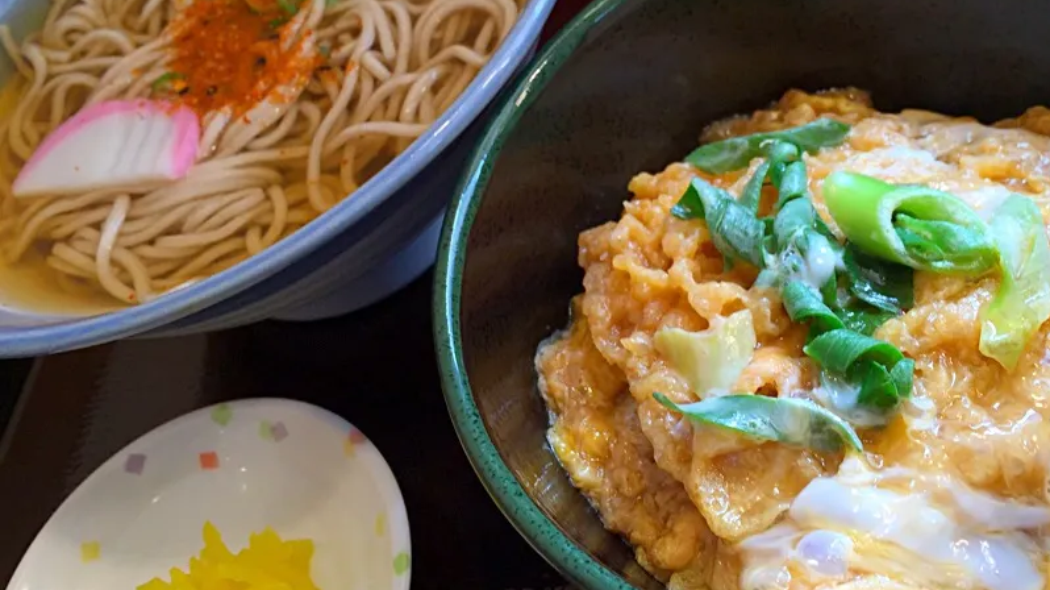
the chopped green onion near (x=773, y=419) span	0.034 m
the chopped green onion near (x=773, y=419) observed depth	0.265 m
